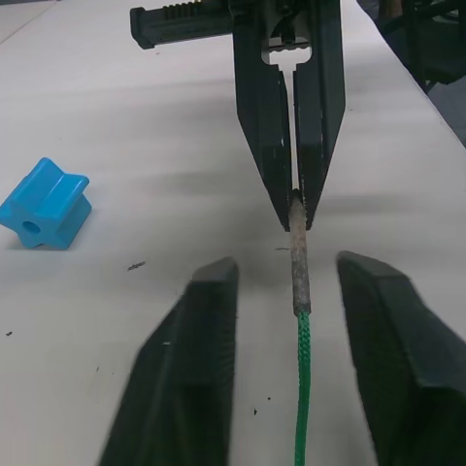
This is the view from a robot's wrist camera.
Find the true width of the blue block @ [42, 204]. I'd say 3.9 cm.
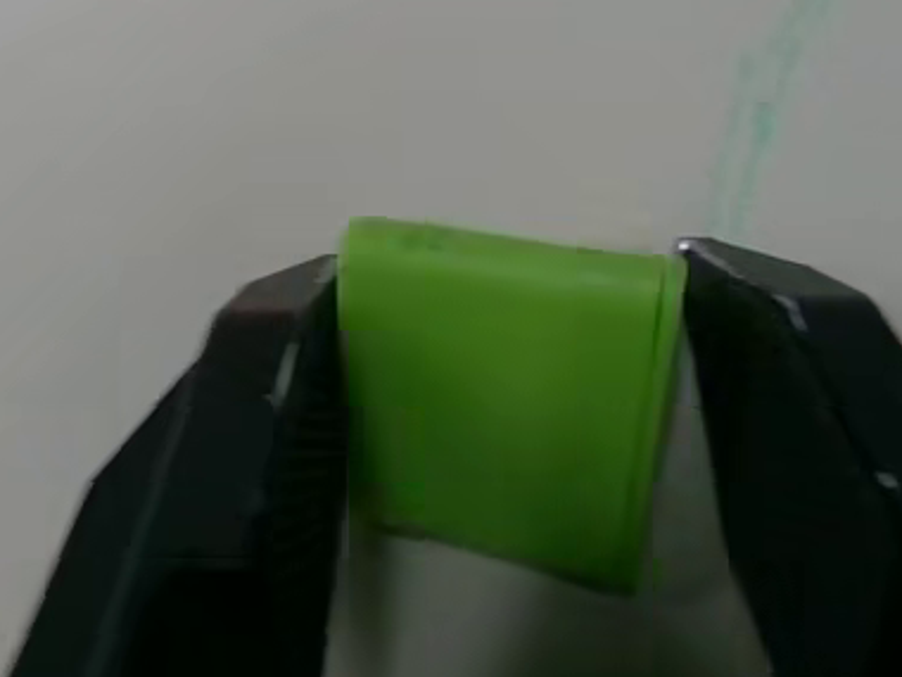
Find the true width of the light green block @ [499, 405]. I'd say 2.9 cm.
